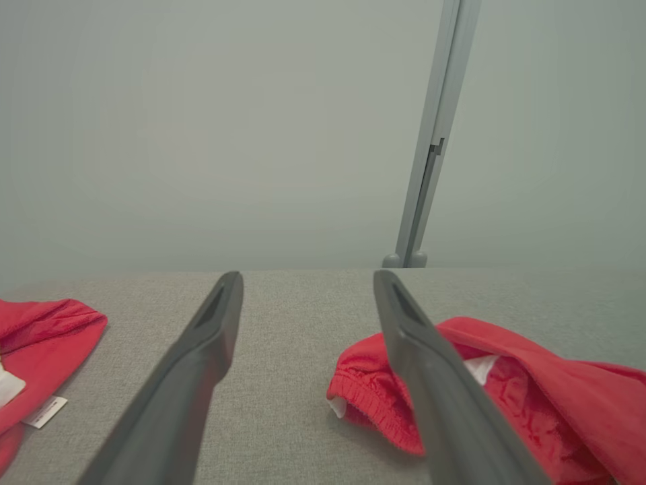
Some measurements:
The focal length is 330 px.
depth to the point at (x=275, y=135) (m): 0.633
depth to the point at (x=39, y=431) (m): 0.213
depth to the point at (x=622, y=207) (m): 0.816
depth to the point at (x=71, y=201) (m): 0.626
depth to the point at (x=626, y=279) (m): 0.494
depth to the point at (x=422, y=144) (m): 0.685
